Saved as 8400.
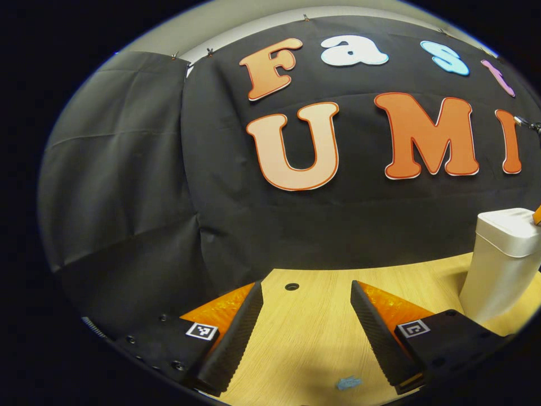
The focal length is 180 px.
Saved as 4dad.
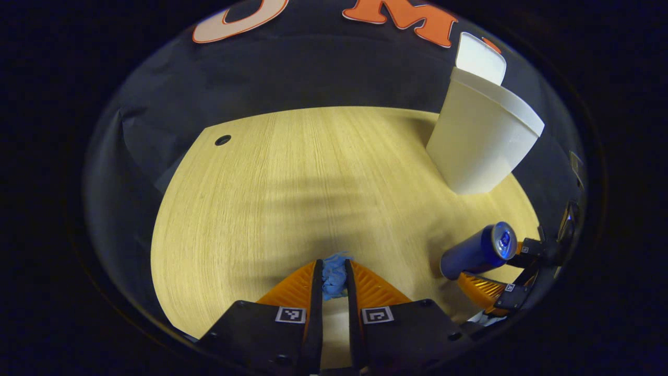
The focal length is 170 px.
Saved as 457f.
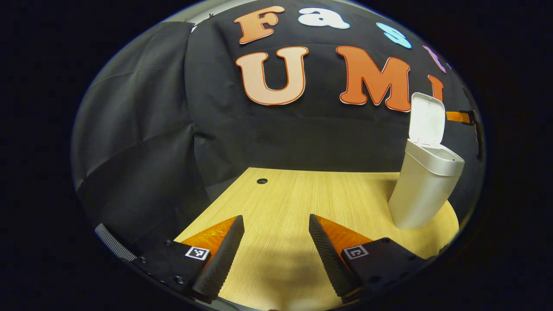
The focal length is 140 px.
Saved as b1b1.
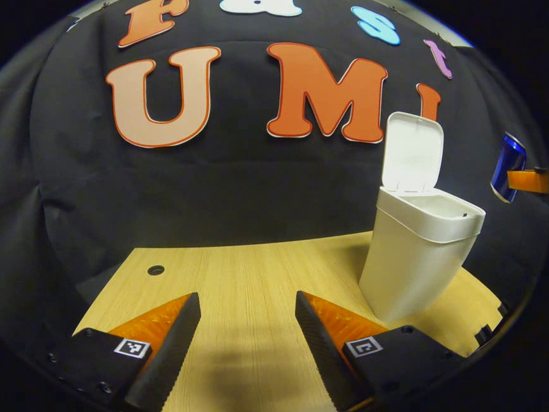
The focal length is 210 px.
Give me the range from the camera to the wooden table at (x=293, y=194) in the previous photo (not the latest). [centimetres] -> 44.5 centimeters.
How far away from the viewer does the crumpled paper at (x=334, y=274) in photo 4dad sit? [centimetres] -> The depth is 11.5 centimeters.
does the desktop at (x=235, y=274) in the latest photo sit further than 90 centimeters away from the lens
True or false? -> false
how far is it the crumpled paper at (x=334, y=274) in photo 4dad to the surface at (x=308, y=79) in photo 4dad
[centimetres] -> 38.7 centimeters or so.
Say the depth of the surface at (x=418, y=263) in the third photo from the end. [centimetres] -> 17.0 centimeters.
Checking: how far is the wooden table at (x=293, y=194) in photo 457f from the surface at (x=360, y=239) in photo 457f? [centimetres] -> I get 37.1 centimeters.
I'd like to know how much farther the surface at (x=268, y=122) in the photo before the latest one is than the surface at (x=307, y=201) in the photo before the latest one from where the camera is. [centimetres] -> Around 8.8 centimeters deeper.
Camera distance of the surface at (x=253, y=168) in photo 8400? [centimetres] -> Roughly 53.5 centimeters.
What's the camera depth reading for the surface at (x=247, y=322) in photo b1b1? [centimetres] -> Close to 27.4 centimeters.
